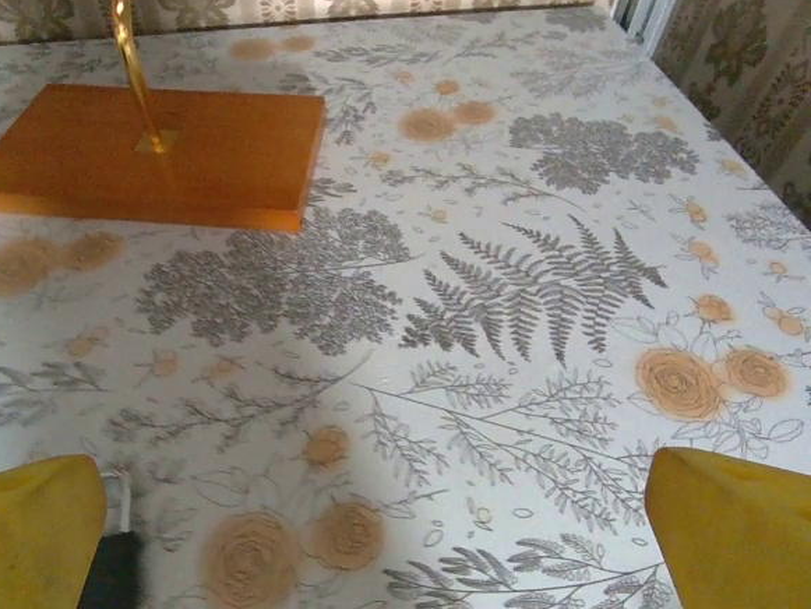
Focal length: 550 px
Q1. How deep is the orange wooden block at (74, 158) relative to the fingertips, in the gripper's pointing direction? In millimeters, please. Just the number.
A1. 281

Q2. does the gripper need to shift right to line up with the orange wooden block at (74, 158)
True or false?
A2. false

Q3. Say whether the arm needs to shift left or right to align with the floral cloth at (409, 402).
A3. right

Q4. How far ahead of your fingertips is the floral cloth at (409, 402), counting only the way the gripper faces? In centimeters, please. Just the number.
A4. 14.0

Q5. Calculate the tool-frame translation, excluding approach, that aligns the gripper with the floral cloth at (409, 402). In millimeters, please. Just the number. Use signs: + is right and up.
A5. (20, -95)

